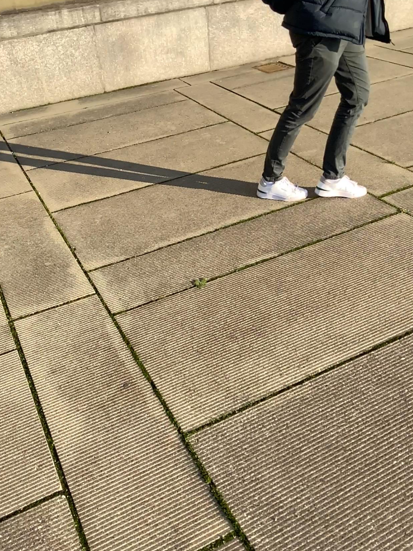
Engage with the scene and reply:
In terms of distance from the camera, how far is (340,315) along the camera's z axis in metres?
2.21

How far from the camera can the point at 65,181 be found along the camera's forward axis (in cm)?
353

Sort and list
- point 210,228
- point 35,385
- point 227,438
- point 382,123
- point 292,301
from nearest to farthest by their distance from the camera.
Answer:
point 227,438, point 35,385, point 292,301, point 210,228, point 382,123

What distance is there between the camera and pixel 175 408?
1.85m

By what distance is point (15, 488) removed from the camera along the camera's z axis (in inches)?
64.0

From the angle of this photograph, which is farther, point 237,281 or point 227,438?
point 237,281

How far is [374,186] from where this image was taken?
3.17m

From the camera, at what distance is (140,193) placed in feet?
10.9

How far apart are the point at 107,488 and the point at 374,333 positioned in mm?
1173

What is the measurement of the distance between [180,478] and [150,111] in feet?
12.2

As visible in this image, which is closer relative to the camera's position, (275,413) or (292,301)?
(275,413)

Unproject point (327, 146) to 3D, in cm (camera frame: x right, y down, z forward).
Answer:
(68, -73, 299)

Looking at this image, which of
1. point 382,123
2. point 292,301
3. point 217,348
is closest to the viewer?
point 217,348

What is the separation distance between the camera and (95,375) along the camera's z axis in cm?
201

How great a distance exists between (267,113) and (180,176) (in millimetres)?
1297

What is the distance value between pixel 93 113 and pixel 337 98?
2581 millimetres

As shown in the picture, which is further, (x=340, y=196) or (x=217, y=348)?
(x=340, y=196)

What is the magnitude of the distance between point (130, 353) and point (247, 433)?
58 cm

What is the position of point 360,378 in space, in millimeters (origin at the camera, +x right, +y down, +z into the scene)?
(555, 373, 1921)

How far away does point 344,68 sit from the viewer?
2.72 m

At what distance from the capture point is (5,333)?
7.38 feet

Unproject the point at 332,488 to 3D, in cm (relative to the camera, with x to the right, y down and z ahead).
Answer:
(37, 63, 157)

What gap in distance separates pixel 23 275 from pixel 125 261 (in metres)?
0.51
